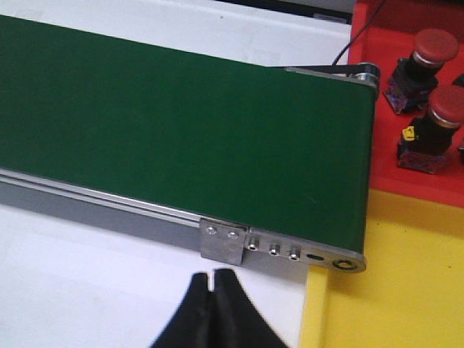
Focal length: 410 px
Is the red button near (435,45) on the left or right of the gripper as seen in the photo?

Right.

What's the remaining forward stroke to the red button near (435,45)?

Roughly 28.1 centimetres.

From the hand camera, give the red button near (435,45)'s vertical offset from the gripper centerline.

6.3 centimetres up.

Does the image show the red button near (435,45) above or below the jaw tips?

Above.

